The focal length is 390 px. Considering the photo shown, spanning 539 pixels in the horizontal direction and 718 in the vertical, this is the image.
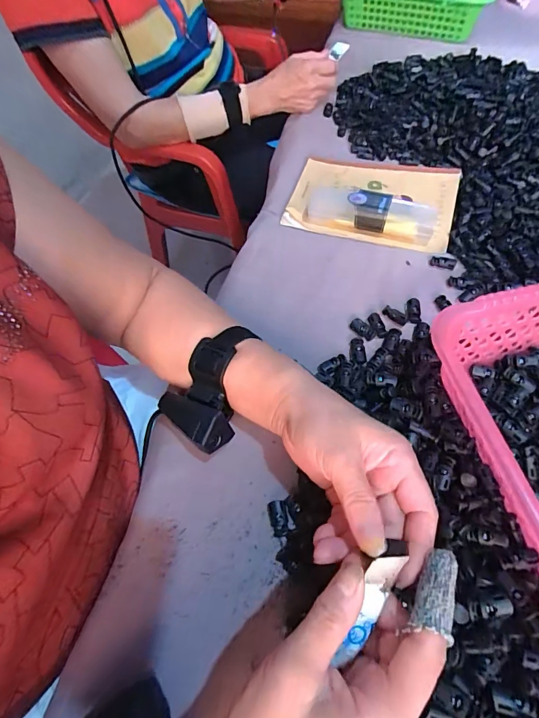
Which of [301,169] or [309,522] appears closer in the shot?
[309,522]

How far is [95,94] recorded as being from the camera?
1.881 feet

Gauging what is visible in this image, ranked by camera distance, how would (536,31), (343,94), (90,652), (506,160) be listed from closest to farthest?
(90,652)
(506,160)
(343,94)
(536,31)

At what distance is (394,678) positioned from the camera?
0.633ft

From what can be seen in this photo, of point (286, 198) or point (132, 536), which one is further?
point (286, 198)

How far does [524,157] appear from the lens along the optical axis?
50.8cm

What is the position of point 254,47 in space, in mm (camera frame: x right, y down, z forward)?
(-34, -725, 888)

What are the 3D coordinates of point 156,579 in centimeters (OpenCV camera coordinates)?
(-8.7, 17.0, 31.3)

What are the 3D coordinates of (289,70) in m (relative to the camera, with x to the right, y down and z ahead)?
(0.032, -0.457, 0.603)

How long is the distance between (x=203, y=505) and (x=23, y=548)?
13.8cm

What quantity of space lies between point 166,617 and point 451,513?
8.80 inches

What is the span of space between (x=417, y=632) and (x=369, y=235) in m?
0.412

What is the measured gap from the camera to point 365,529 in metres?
0.227

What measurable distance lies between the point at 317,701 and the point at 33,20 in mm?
769

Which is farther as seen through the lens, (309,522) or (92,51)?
(92,51)

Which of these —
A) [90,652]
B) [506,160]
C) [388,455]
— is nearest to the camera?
[388,455]

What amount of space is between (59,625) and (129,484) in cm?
10.6

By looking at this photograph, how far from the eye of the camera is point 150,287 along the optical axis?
36.8 cm

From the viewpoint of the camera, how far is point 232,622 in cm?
29.8

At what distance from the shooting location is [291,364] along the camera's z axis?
12.28 inches

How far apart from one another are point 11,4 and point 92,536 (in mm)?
656

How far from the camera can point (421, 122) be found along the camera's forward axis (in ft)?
1.946

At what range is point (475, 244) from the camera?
18.11 inches
